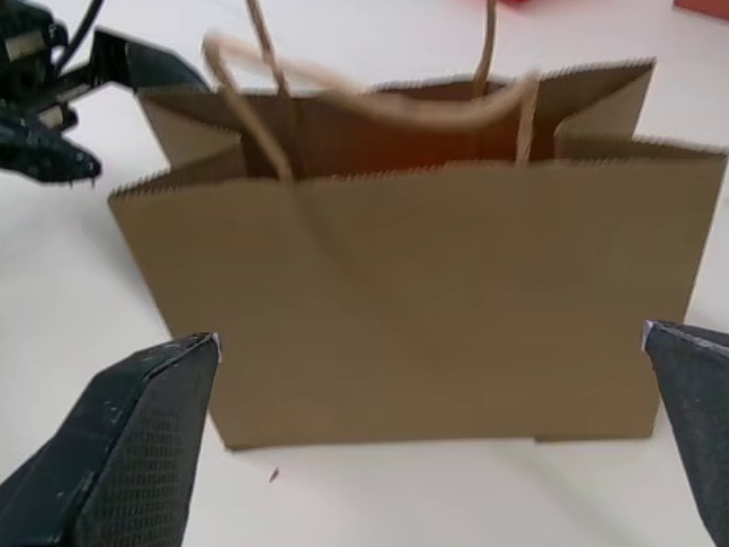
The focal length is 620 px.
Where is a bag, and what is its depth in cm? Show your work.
Location: (456, 212)
Edge pixels: (159, 177), (721, 177)
Size in the image = 721 - 159 = 562 px
Actual size ≈ 18.1 cm
Depth = focal length · actual size / size in the image = 620 · 18.1 / 562 = 20.0 cm
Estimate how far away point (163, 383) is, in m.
0.078
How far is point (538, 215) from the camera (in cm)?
19.8
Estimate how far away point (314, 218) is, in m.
0.205
